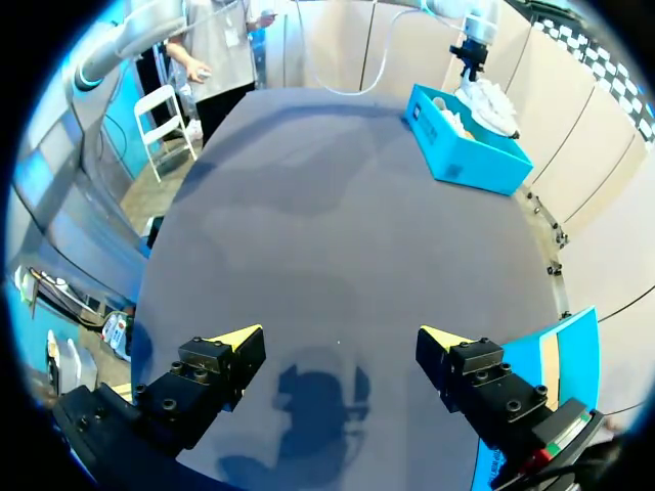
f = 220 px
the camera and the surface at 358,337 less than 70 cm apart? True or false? true
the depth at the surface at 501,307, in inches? 13.4 in
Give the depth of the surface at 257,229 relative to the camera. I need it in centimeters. 37.3 cm
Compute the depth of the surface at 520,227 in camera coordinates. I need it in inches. 18.0 in
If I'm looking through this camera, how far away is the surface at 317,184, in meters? 0.437 m
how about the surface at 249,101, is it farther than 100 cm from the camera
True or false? false
